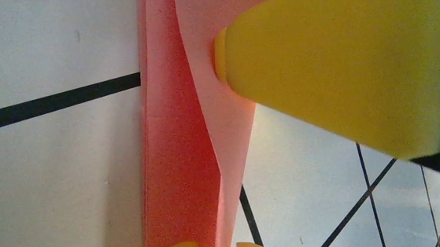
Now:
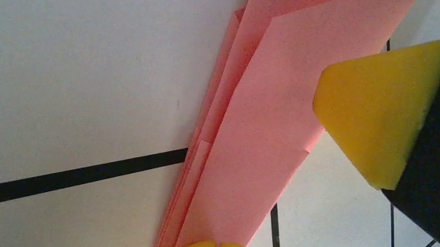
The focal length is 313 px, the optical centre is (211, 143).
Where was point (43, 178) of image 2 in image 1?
out of view
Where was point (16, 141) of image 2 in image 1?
out of view
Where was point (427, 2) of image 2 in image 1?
out of view
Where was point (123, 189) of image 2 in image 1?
[30, 134]
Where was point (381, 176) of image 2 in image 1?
moved
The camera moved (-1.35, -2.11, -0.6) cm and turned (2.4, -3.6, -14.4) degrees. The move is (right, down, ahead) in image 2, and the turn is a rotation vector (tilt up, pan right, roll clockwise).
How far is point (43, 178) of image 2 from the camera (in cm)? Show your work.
In image 1: out of view, so can't triangulate
Depth by eye ≈ 7.0 cm
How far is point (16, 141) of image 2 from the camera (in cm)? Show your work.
In image 1: out of view, so can't triangulate
Depth by eye ≈ 6.7 cm
